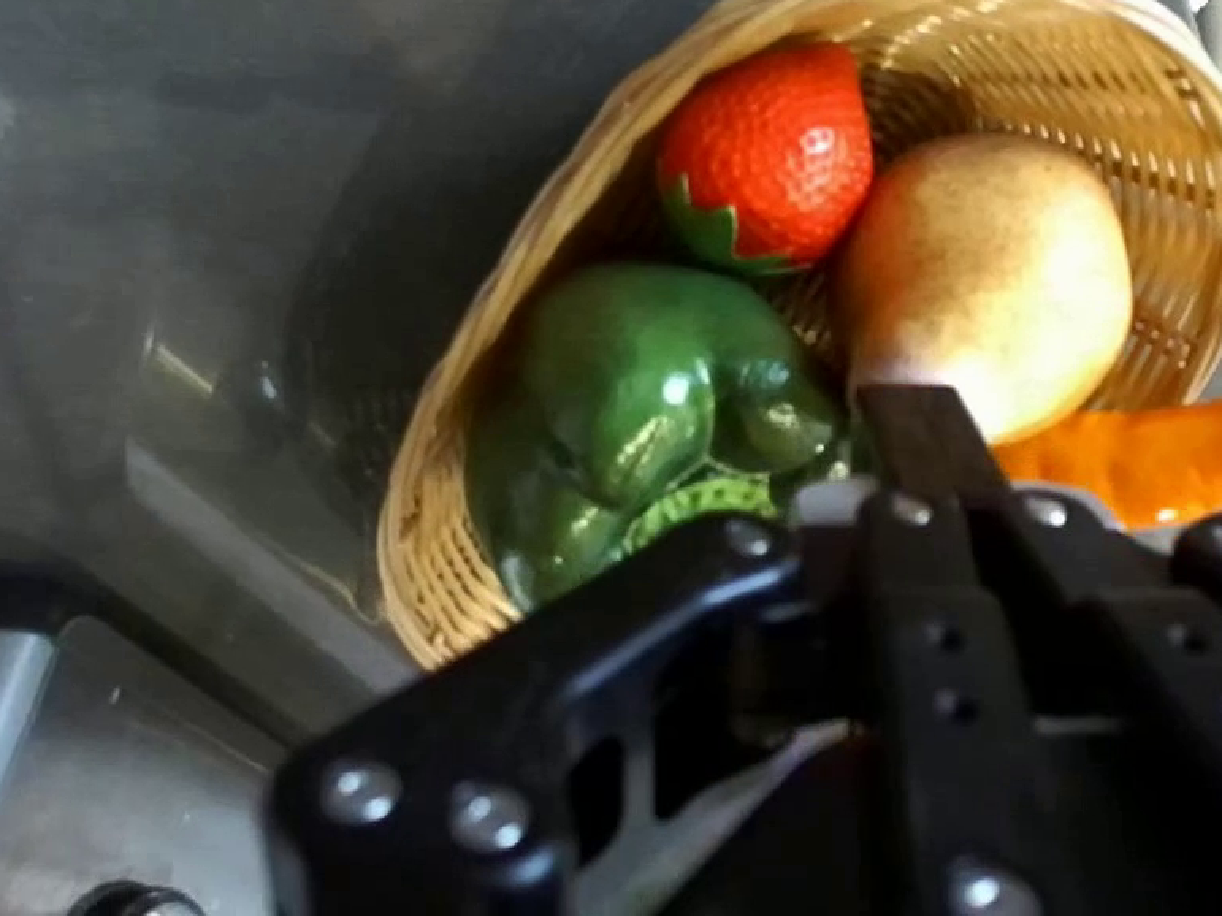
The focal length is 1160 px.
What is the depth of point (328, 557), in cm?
34.0
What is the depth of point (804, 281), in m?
0.25
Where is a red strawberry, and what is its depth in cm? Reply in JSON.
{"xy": [774, 152], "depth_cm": 21.9}
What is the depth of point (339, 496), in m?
0.33
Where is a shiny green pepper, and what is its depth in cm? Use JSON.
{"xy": [642, 384], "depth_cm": 21.0}
